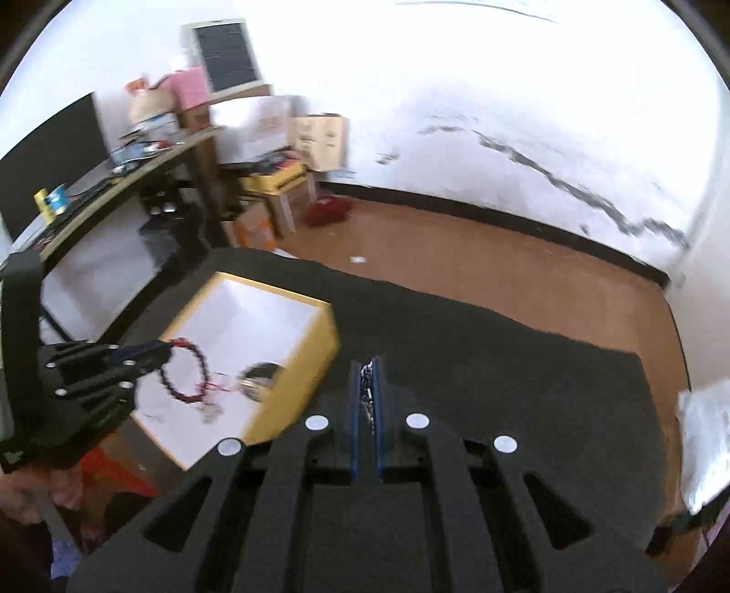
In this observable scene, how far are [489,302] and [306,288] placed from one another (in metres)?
0.852

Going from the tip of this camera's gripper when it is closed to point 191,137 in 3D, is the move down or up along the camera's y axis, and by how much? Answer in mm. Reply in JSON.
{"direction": "up", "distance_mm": 626}

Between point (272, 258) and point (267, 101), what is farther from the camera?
point (267, 101)

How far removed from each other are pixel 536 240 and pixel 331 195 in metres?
1.283

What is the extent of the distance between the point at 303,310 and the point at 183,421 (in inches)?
11.96

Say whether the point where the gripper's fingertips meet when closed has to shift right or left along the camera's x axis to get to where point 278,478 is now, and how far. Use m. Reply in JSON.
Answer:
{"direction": "left", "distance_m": 0.023}

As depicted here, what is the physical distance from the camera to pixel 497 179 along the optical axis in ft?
4.267

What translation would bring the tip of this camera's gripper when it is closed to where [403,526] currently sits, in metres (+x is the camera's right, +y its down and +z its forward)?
(0.047, 0.261, 0.146)

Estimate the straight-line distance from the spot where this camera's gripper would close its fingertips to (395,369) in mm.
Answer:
329

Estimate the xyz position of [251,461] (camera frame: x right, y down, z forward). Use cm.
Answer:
(-3.4, 4.8, 6.7)

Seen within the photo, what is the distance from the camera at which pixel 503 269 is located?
125.5 centimetres

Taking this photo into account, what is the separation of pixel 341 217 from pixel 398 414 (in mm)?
1621

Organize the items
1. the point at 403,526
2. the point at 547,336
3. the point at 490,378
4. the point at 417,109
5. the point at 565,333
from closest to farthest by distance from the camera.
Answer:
the point at 403,526 → the point at 490,378 → the point at 547,336 → the point at 565,333 → the point at 417,109

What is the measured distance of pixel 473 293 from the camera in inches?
46.17

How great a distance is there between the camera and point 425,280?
4.090 ft

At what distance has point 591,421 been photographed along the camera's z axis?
12.85 inches

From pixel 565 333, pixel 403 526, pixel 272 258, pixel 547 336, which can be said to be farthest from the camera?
pixel 565 333

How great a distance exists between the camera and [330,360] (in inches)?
18.40

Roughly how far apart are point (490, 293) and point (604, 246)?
898mm

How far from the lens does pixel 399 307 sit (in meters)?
0.536

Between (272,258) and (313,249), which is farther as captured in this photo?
(313,249)

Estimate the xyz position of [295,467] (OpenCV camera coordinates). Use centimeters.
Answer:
(-1.8, 4.3, 6.1)

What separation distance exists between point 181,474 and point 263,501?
45.5 cm

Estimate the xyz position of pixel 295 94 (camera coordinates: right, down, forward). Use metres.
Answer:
(-0.443, -1.286, 1.374)

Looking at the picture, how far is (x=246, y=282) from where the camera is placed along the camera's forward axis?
18.17 inches

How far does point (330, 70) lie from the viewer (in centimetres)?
119.5
